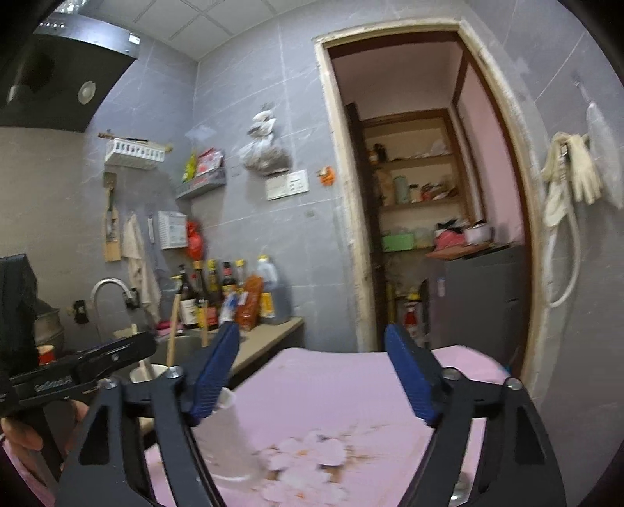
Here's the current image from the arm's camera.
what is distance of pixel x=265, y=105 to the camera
88.5 centimetres
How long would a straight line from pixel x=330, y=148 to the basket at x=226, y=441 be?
87.8 centimetres
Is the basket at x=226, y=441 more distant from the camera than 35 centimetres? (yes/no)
no
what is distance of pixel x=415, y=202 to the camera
185.8 centimetres
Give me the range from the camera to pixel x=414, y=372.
8.4 centimetres
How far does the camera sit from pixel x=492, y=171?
115.8 centimetres
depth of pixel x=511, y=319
89.4 centimetres
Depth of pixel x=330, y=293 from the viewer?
86.1 centimetres
